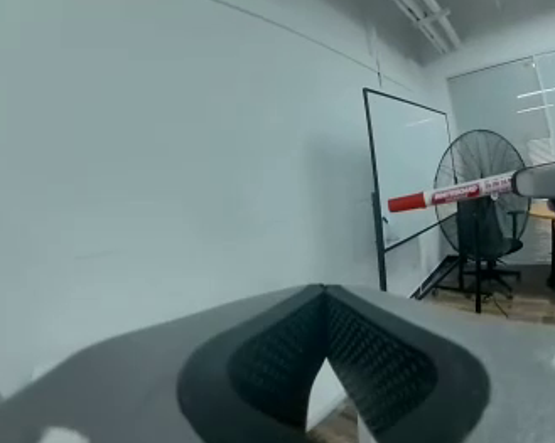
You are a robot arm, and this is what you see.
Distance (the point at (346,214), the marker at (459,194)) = 135.1 centimeters
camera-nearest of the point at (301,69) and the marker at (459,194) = The marker at (459,194)
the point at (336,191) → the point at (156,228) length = 97.8 centimeters
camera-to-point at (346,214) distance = 151.4 centimeters
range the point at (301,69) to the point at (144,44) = 83.0 centimeters
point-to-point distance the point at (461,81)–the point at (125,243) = 332.6 centimeters
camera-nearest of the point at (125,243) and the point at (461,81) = The point at (125,243)
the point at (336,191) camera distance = 145.7 centimeters
